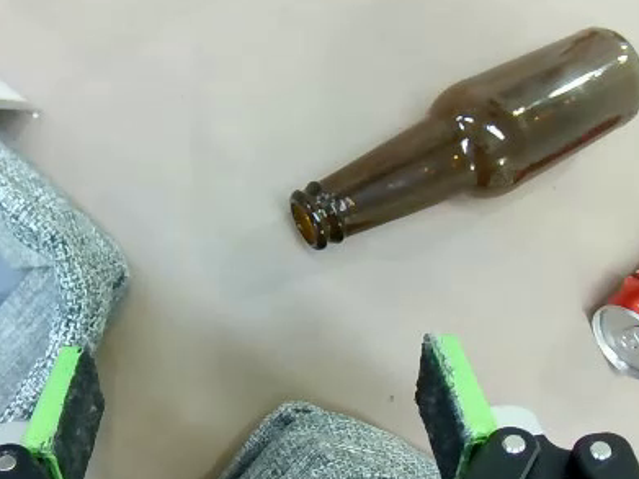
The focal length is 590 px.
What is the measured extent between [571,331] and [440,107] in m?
0.146

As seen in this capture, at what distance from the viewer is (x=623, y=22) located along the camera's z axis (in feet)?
1.092

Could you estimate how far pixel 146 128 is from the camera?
0.248 meters

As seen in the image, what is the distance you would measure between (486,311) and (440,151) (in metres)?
0.091

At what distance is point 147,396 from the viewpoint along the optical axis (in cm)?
24.2

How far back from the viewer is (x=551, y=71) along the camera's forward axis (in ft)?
0.857

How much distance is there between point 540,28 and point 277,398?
0.806 ft

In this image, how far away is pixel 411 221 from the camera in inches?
11.00

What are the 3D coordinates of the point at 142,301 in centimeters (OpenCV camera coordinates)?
(-7.5, 2.7, 24.3)

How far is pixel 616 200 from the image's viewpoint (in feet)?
1.046

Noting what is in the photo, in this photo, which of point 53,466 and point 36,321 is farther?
point 36,321

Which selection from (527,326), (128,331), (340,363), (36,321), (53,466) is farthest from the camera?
(527,326)

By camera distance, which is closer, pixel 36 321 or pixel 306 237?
pixel 36 321

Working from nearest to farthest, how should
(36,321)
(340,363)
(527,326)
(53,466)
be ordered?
1. (53,466)
2. (36,321)
3. (340,363)
4. (527,326)

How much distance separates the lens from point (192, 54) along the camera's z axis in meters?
0.255

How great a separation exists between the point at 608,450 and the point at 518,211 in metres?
0.218

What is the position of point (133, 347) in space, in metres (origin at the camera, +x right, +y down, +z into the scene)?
(-0.078, 0.047, 0.241)

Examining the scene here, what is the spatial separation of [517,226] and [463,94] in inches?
3.19

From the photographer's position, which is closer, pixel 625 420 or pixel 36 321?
pixel 36 321

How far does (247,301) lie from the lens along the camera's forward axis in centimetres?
25.6

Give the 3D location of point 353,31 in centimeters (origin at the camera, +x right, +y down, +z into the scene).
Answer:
(1.8, -10.1, 27.7)

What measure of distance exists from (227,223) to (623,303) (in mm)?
206

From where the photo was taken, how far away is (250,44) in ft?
0.862
